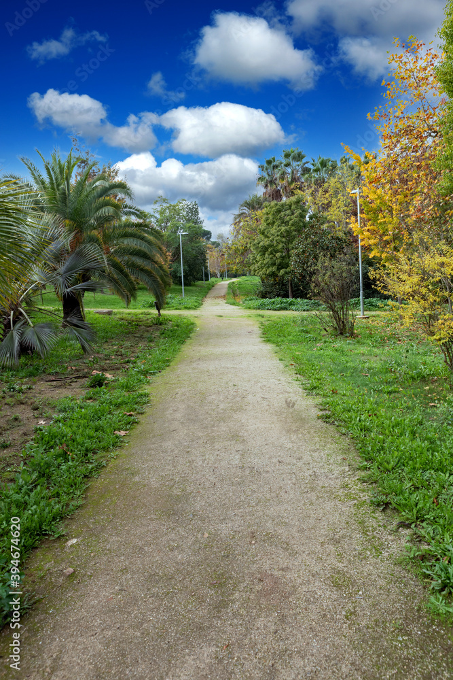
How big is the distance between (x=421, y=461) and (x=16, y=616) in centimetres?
324

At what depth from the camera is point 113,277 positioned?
10852 millimetres

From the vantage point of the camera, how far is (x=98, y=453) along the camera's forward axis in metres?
4.18

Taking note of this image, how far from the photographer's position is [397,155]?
34.2 ft

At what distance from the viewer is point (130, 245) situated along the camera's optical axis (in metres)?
12.4

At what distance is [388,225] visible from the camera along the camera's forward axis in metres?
12.8

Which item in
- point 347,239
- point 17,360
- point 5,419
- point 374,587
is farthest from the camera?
point 347,239

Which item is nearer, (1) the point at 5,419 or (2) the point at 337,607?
(2) the point at 337,607

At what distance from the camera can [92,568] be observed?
2551 millimetres

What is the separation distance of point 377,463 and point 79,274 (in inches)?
385

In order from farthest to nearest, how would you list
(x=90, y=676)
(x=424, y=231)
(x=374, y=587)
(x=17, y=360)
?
(x=424, y=231) → (x=17, y=360) → (x=374, y=587) → (x=90, y=676)

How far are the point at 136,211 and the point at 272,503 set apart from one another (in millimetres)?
11866

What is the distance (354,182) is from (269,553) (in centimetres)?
2963

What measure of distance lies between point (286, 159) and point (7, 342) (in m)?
41.1

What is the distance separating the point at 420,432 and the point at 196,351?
20.7 ft

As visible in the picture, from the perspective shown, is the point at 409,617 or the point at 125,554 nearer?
the point at 409,617

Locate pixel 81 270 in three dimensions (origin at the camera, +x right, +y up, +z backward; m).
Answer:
(-3.40, 1.64, -9.16)

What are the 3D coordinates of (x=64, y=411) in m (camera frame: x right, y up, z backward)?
(-2.28, -1.00, -5.50)

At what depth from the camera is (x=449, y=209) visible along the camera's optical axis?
406 inches

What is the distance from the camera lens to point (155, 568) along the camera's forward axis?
2.51 metres

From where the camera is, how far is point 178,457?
4055 mm

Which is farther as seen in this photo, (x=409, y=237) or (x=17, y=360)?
(x=409, y=237)

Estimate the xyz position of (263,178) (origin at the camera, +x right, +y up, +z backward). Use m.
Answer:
(4.23, 18.25, -44.09)
